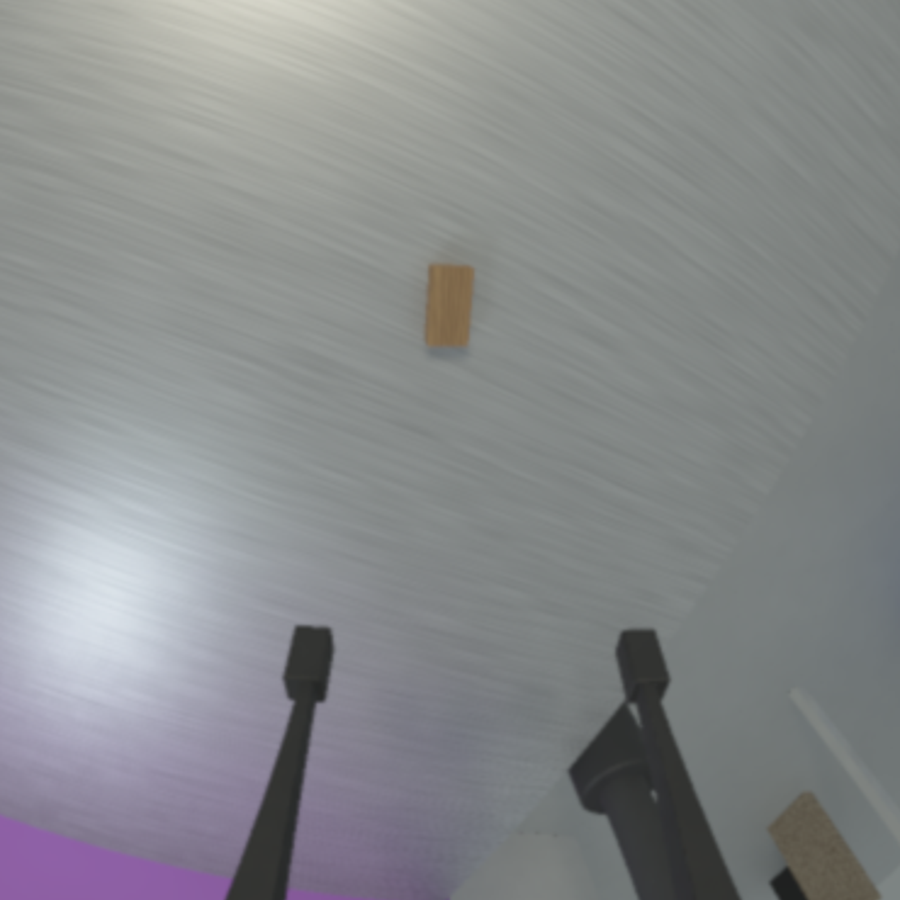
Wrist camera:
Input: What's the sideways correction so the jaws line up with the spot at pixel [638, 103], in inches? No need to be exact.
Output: From here, 4 inches to the right.
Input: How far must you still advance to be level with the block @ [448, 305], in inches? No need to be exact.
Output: Approximately 9 inches.
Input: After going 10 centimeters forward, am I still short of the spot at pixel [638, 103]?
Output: Yes
